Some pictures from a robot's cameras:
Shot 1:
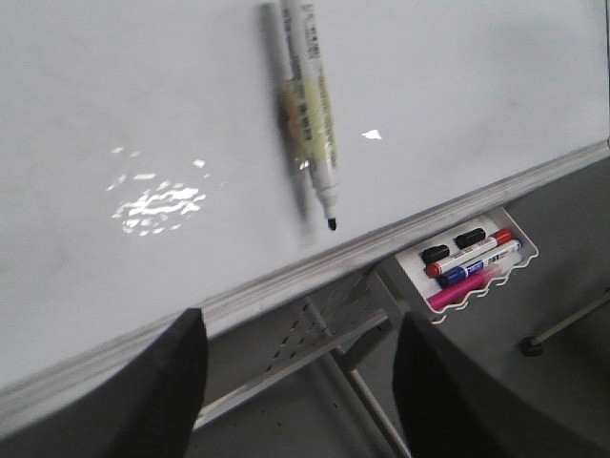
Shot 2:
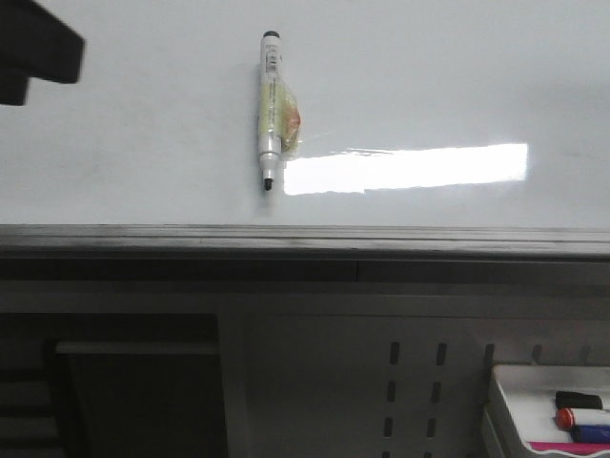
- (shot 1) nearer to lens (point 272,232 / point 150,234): point 150,234
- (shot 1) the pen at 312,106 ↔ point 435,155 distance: 12.6 centimetres
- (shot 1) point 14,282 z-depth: 19.1 centimetres
